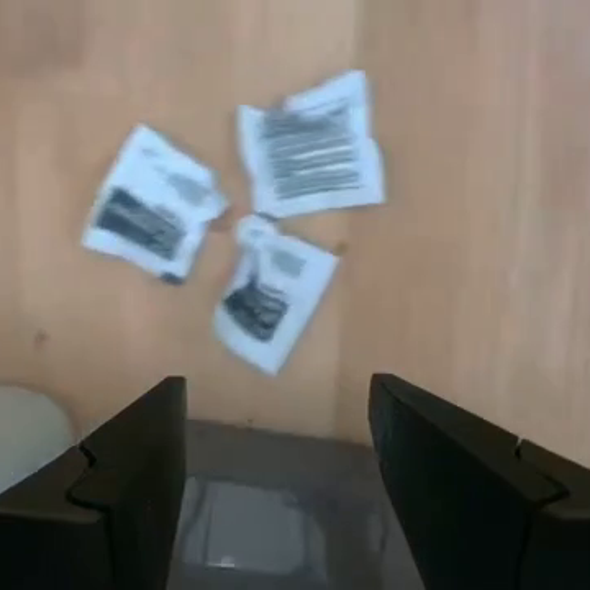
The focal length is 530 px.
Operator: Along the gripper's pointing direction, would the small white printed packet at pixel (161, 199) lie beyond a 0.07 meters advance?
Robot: yes
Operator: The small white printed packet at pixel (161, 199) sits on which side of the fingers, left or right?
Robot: Left.
